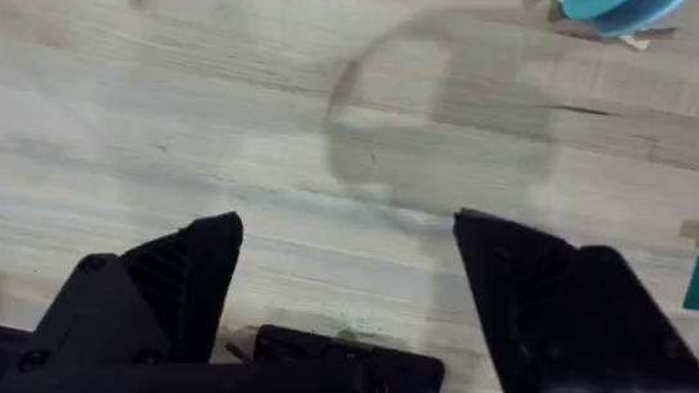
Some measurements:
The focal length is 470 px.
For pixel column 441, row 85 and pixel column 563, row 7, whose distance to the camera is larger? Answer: pixel column 441, row 85
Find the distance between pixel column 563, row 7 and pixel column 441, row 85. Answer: 11.1 centimetres
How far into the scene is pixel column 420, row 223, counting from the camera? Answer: 45.3 centimetres
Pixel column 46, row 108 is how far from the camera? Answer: 44.3 centimetres
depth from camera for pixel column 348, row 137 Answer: 43.4 centimetres
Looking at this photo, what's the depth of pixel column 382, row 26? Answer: 40.3 centimetres
